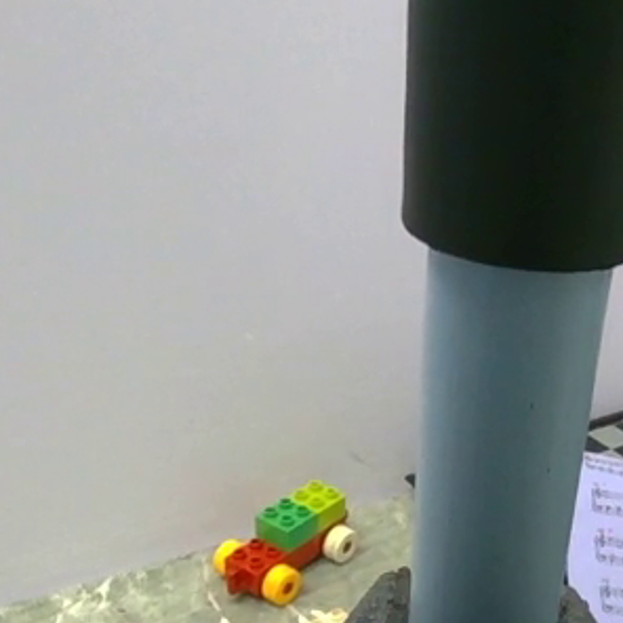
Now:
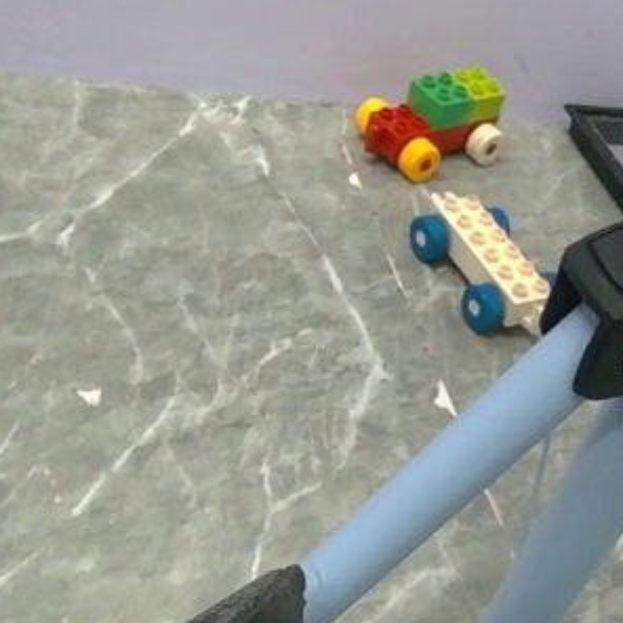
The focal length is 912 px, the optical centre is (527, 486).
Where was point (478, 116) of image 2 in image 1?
[326, 524]
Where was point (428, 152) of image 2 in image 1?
[287, 576]
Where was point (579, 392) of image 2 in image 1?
moved
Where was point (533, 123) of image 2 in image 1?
[383, 500]
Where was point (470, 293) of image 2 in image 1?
out of view
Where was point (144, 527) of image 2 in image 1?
out of view
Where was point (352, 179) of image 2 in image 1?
out of view
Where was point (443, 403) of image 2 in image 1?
out of view
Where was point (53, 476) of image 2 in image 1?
out of view
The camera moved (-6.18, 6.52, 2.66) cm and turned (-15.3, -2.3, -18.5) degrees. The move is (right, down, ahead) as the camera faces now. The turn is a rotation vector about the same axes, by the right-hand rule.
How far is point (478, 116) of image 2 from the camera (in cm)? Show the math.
Same point in image 1: (326, 524)
Lens distortion: small
Corrected for the turn = (326, 524) rotated by (15.3, 2.3, 18.5) degrees = (396, 219)
Parallax in y = 219 - 116 = 103 px
Pixels from centre = 219 - 486 = -267 px
Depth = (focal length * move down - pixels from centre * move ahead) / parallax = (912 * 6.52 - (-267) * 2.66) / 103 = (5946.24 - (-710.22)) / 103 = 6656.46 / 103 = 64.6 cm
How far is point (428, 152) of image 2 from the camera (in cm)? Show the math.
Same point in image 1: (287, 576)
Lens distortion: small
Corrected for the turn = (287, 576) rotated by (15.3, 2.3, 18.5) degrees = (344, 259)
Parallax in y = 259 - 152 = 107 px
Pixels from centre = 259 - 486 = -227 px
Depth = (focal length * move down - pixels from centre * move ahead) / parallax = (912 * 6.52 - (-227) * 2.66) / 107 = (5946.24 - (-603.82)) / 107 = 6550.06 / 107 = 61.2 cm
